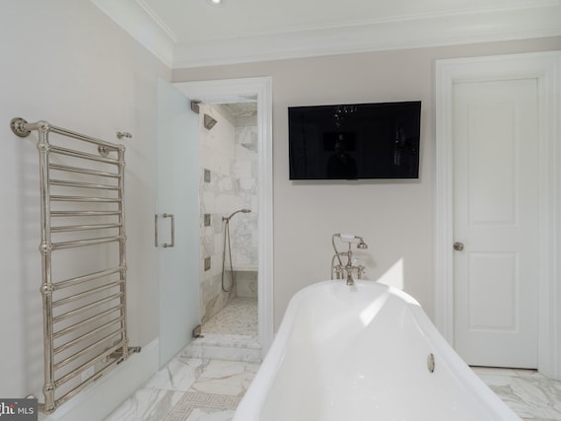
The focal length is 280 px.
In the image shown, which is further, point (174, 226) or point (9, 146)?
point (174, 226)

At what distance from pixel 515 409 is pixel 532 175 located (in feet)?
4.91

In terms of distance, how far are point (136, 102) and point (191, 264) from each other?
1.32m

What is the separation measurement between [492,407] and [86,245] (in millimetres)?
1730

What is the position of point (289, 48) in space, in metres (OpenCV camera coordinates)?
(0.07, -1.24, 2.12)

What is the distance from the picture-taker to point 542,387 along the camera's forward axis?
5.73 feet

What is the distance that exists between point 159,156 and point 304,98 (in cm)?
116

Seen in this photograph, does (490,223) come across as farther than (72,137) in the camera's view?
Yes

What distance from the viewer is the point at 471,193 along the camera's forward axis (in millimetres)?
1992

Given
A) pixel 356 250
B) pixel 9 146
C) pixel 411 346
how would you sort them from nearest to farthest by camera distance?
pixel 9 146, pixel 411 346, pixel 356 250

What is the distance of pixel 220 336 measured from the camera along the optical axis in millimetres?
2351

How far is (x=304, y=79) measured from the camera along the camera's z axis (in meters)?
2.13

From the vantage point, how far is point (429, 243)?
1.99 m

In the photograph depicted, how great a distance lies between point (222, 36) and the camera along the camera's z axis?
2170 mm

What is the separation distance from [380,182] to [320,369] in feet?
4.33

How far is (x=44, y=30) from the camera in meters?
1.27

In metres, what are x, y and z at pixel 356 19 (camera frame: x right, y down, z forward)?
(0.54, -1.36, 1.95)

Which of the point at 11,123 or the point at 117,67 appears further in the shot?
the point at 117,67

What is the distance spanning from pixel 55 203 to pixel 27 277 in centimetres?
34

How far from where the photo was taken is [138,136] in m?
1.88

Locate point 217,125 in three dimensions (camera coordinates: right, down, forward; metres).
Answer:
(-0.70, -0.94, 3.07)

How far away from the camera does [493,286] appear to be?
1980 millimetres

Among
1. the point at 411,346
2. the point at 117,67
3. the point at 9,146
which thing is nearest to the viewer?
the point at 9,146
